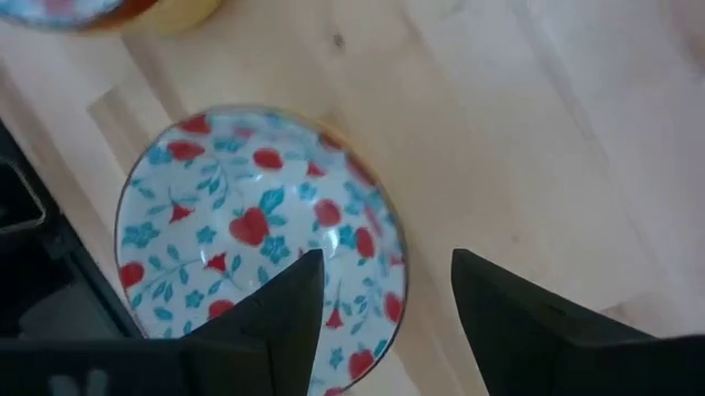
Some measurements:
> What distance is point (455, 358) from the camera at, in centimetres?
19.1 cm.
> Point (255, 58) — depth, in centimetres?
18.0 cm.
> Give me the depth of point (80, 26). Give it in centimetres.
13.3 cm.
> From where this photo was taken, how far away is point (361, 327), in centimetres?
14.9 cm.
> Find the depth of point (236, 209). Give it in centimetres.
17.6 cm.
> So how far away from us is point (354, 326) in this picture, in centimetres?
15.4 cm.
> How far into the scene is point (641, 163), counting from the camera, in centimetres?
15.8 cm.
